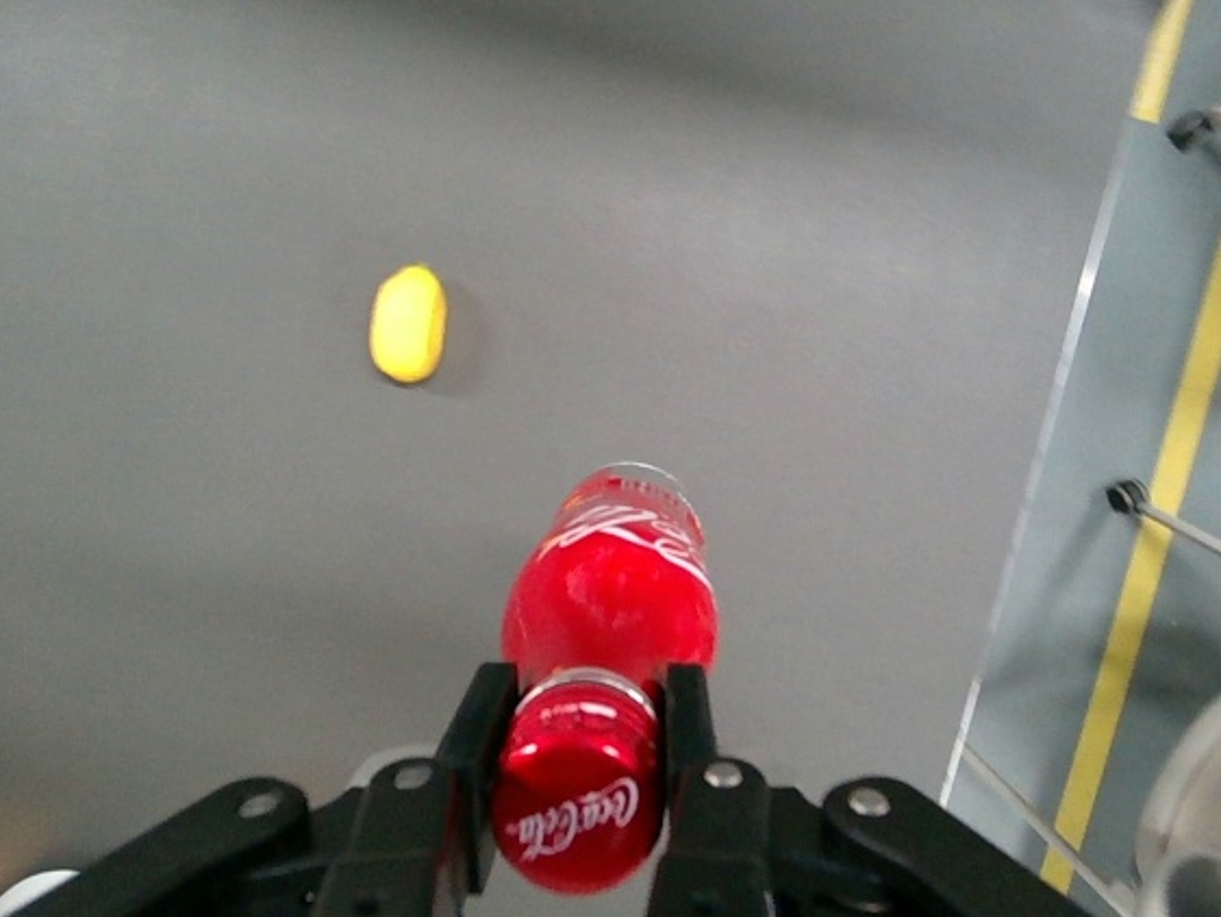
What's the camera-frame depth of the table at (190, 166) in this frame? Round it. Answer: Depth: 65 cm.
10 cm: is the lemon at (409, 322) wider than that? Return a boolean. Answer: False
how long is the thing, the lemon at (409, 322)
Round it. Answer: 9 cm or so.
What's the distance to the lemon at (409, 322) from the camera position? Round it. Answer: About 61 cm.
